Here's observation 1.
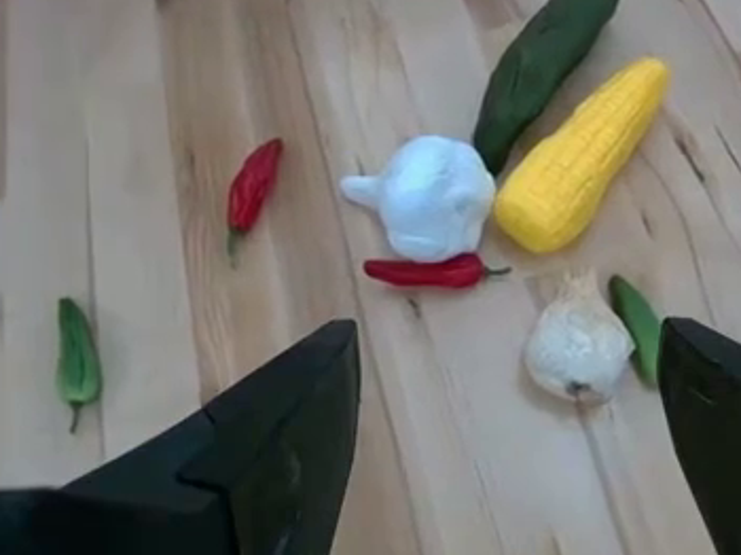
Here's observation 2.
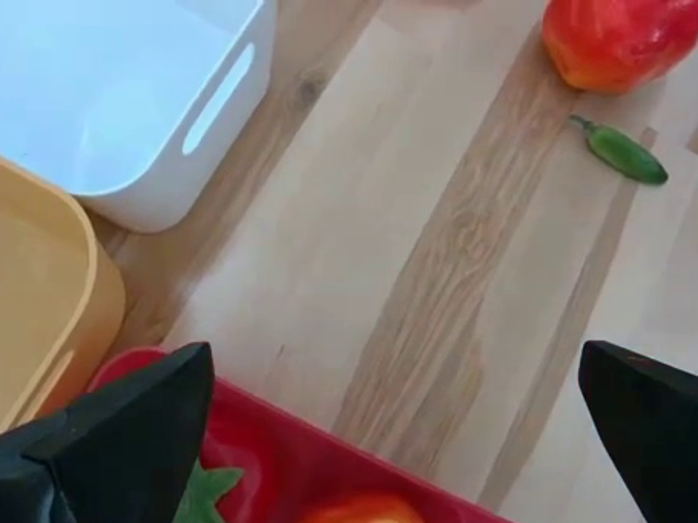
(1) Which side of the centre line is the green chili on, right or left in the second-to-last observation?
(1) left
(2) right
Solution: 1
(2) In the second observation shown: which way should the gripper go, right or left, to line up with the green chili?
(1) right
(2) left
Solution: 1
